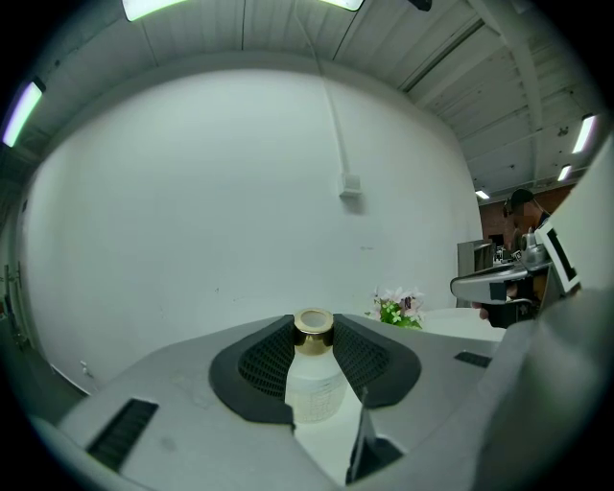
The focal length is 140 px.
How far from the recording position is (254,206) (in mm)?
471

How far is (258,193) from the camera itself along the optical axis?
1.562 feet

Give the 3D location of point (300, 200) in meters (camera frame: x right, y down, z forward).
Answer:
(-0.032, -0.163, 0.516)

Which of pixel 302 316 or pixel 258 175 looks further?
pixel 258 175

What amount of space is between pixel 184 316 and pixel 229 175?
20.55 inches

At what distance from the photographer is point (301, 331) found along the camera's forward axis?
0.317 ft

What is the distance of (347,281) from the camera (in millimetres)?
548

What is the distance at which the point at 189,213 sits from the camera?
1.333 feet

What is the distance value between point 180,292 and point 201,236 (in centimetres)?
20.9

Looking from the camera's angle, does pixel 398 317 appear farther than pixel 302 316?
Yes

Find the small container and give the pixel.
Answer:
(314,379)

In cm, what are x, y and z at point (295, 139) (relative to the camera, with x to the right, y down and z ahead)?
(-5.7, -44.4, 52.8)

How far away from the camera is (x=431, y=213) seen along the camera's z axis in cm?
75.0

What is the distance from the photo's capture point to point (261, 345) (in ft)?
0.23

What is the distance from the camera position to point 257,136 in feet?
1.59

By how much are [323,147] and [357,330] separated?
0.68 meters

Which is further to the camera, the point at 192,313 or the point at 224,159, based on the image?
the point at 224,159

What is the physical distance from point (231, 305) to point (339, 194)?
22.38 inches
